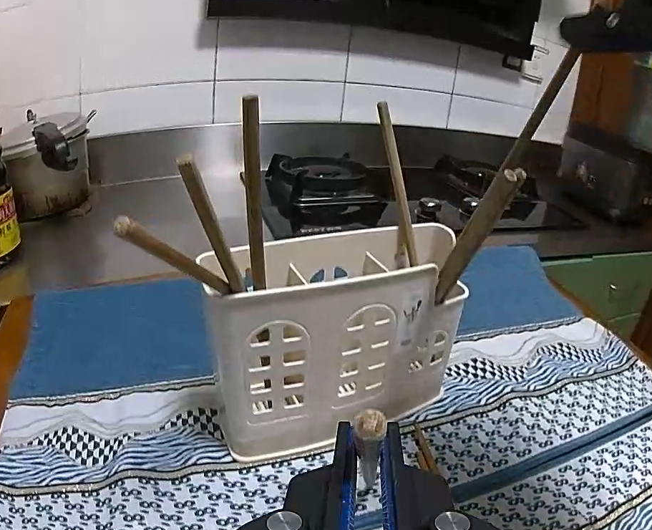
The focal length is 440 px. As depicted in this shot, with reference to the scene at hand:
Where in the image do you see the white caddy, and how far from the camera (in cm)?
[337, 356], 28.4 cm

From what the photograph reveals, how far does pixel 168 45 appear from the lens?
0.894 m

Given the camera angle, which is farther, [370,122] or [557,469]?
[370,122]

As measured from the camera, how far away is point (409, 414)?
350 millimetres

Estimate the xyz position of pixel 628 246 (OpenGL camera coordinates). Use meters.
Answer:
(0.768, 0.072, -0.944)

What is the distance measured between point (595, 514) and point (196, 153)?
1032mm

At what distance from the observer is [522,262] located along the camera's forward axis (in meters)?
0.592

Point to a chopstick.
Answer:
(369, 427)

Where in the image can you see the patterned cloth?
[545,435]

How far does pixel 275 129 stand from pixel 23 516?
97.7 cm

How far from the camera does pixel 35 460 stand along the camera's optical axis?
273 millimetres

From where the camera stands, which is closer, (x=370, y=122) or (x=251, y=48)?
(x=251, y=48)

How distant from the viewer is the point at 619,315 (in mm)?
1049

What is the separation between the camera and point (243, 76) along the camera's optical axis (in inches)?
39.00

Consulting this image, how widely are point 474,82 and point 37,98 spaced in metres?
1.167

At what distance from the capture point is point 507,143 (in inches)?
50.37

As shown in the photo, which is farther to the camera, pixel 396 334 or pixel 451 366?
pixel 451 366

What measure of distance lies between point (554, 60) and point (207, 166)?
1131 millimetres

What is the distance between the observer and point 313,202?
84.8 cm

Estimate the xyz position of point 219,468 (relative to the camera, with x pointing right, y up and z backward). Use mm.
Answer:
(-81, -145, -290)
